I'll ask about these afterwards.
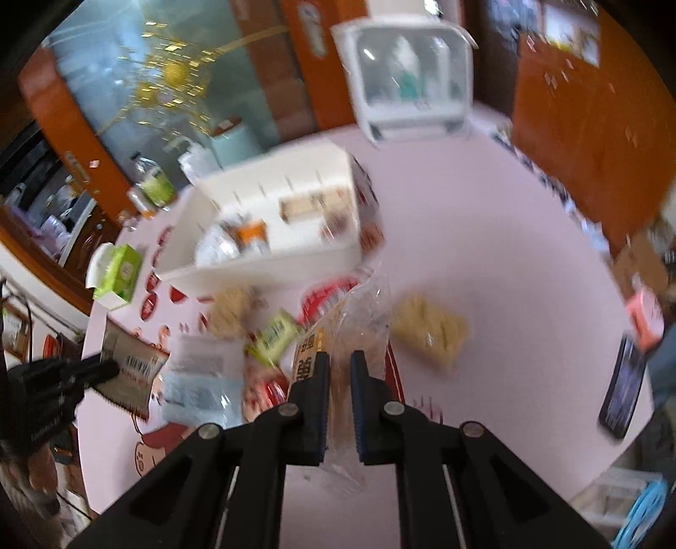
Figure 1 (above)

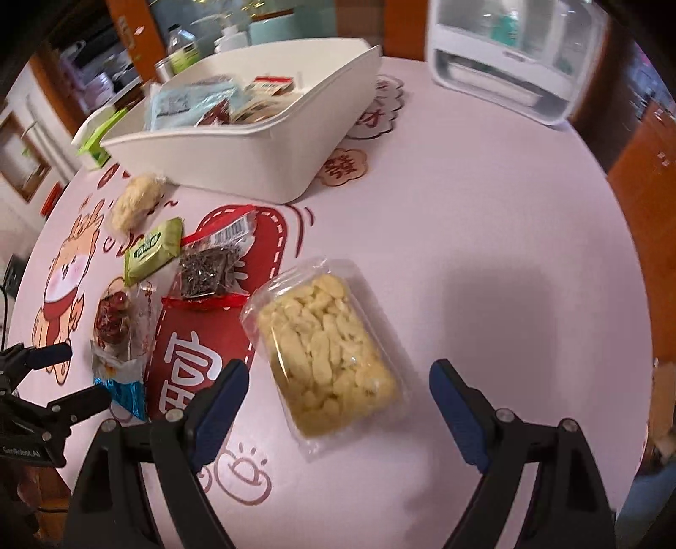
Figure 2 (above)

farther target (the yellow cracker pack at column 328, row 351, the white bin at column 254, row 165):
The white bin.
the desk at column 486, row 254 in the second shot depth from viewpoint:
0.181 m.
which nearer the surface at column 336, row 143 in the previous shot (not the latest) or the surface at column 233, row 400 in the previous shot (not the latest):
The surface at column 233, row 400 in the previous shot (not the latest).
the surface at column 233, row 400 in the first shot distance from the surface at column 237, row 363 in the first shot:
0.049 m.
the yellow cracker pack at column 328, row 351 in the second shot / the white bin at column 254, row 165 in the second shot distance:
0.135 m.
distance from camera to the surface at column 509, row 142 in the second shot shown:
0.238 m.
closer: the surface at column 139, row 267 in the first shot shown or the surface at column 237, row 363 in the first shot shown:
The surface at column 237, row 363 in the first shot shown.
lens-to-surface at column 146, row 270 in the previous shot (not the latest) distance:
0.479 m.
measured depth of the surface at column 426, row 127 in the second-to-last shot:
0.461 m.
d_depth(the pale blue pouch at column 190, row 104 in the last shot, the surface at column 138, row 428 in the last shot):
0.158 m.
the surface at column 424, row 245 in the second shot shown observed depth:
0.186 m.
